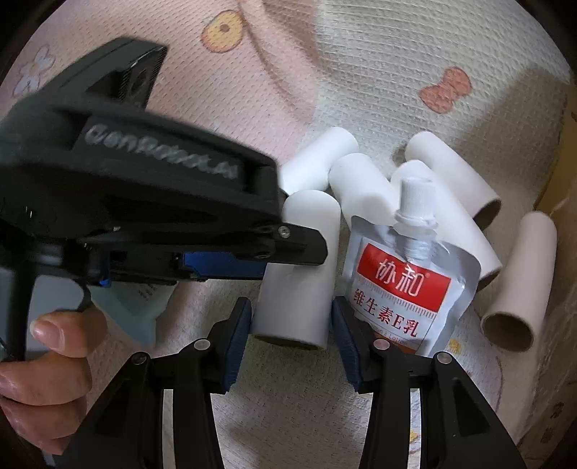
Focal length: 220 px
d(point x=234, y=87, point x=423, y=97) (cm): 21.5
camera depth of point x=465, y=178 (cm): 12.4
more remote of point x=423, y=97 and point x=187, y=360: point x=423, y=97
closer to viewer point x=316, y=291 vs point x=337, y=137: point x=316, y=291
